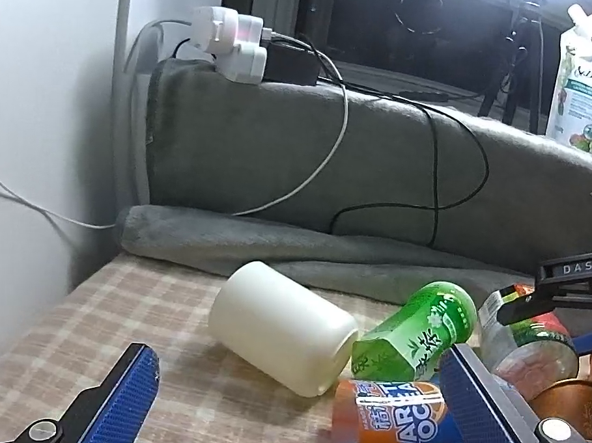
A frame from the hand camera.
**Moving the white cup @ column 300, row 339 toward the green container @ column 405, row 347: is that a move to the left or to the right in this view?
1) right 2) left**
1

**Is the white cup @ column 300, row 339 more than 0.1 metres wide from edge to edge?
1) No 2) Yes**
1

